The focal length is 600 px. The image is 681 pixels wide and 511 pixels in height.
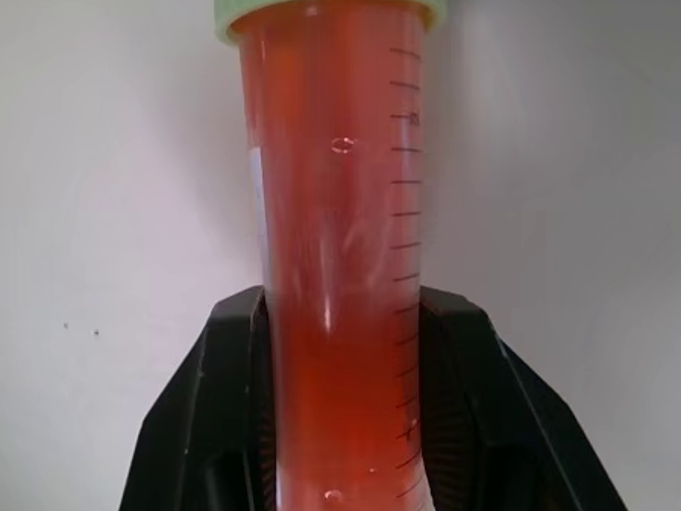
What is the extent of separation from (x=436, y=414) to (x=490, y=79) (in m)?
0.064

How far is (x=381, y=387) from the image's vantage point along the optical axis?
0.089m

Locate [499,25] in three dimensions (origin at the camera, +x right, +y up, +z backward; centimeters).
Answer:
(2.9, 4.2, -11.5)

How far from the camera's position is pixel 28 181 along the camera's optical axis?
116 mm

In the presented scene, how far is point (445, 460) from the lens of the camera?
81mm

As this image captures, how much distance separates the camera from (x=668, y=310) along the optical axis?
0.420ft

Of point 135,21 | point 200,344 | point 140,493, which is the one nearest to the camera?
point 140,493

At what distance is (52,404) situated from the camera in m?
0.122

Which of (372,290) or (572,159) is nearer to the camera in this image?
(372,290)

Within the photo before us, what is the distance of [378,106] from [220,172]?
0.044 meters

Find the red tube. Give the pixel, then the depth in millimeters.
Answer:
[335,223], 84 millimeters

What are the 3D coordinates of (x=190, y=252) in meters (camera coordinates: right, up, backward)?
(-0.030, 0.001, -0.119)

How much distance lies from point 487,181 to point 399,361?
45 mm

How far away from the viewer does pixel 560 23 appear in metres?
0.117

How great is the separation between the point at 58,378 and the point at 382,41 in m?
0.094

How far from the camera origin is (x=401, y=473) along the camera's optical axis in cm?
9.4

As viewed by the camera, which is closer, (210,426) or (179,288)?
(210,426)

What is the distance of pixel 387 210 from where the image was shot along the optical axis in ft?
0.281
